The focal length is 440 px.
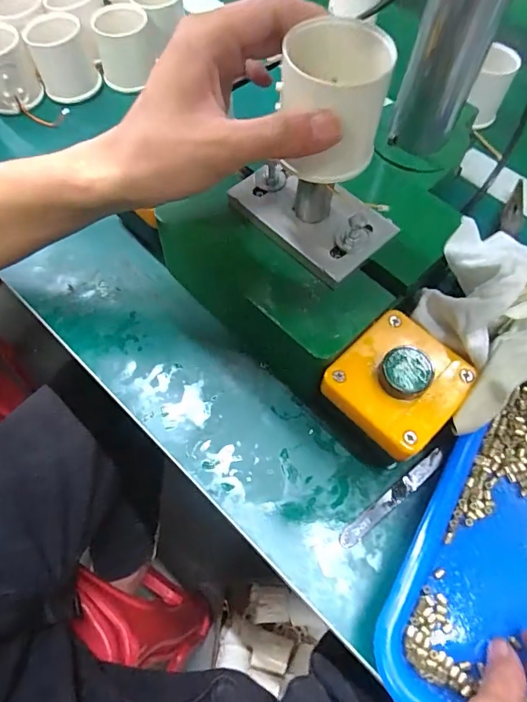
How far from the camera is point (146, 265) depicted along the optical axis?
14.06 inches

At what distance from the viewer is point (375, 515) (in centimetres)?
26.9

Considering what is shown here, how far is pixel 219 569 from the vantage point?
773 millimetres

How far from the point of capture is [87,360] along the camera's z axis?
317 millimetres

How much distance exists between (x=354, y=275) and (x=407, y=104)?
0.14 metres

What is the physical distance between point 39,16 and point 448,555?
559 millimetres

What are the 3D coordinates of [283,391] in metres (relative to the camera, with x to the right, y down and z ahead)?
(0.013, 0.029, 0.308)

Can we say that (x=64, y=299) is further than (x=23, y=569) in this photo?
No

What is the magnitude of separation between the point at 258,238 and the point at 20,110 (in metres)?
0.31

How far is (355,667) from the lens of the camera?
0.29 meters

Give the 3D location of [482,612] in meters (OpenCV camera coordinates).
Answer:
(0.123, 0.148, 0.246)

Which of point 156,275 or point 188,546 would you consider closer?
point 156,275

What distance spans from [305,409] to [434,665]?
0.16 meters

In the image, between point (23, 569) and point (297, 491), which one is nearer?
point (297, 491)

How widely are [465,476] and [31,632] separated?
0.38m

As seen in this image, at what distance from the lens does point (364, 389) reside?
0.26 meters

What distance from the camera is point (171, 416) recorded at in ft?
0.98

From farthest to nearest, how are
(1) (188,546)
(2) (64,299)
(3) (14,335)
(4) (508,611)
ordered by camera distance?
1. (3) (14,335)
2. (1) (188,546)
3. (2) (64,299)
4. (4) (508,611)

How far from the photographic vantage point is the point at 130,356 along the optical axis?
32.0cm

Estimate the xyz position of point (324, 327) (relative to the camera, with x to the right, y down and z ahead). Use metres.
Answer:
(0.036, -0.013, 0.265)

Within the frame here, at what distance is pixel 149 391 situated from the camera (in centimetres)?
30.7

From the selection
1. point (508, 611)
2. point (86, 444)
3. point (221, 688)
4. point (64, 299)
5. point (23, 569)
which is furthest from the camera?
point (86, 444)

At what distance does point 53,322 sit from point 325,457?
22.2 centimetres
